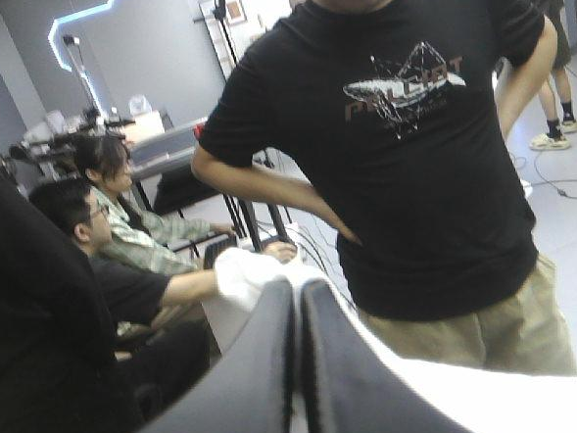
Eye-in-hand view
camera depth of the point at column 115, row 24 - 448.6 centimetres
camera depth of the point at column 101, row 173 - 172.3 centimetres
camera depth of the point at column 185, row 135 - 239.8 centimetres
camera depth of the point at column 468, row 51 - 63.1 centimetres
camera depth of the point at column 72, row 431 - 95.7 centimetres
